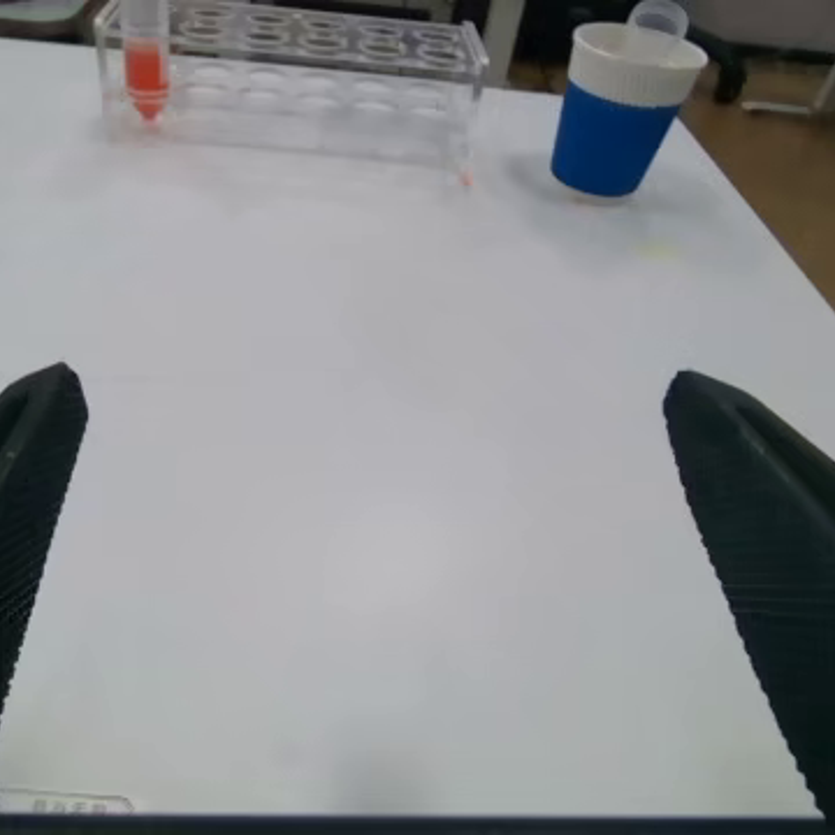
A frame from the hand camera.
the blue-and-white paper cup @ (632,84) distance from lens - 16.9 inches
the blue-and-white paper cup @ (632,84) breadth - 2.6 inches
